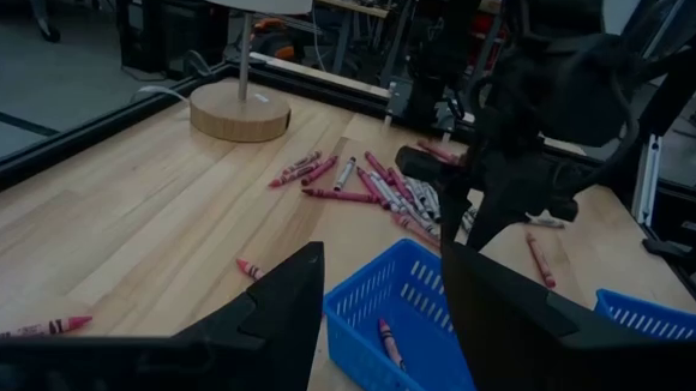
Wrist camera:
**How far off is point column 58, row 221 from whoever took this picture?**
About 34.2 centimetres

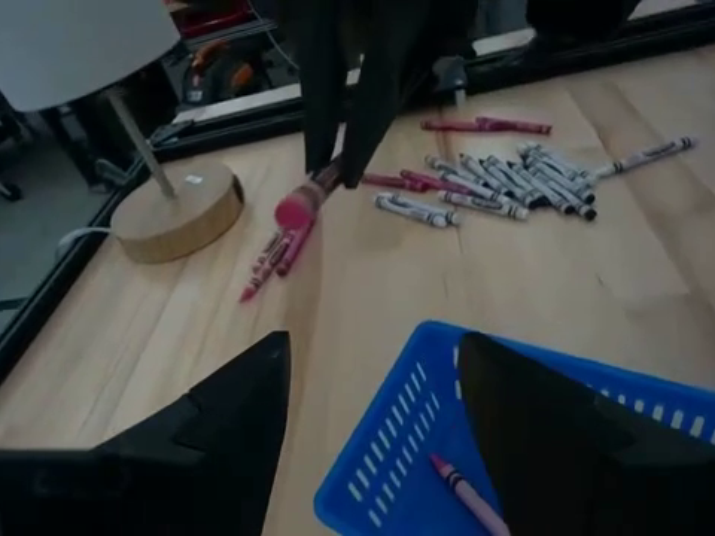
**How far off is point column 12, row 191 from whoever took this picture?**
About 312.0 centimetres

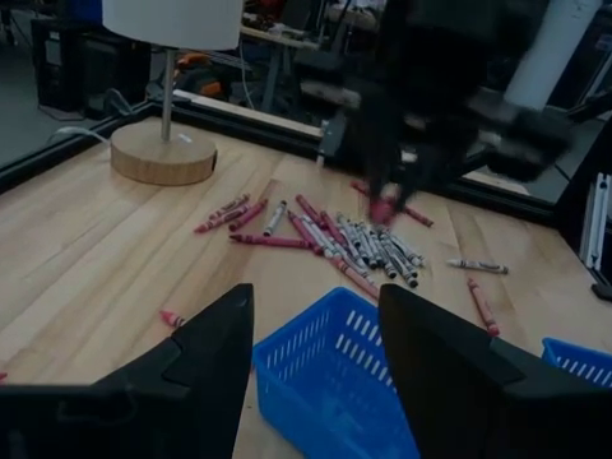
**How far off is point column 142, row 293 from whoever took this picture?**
About 35.2 centimetres

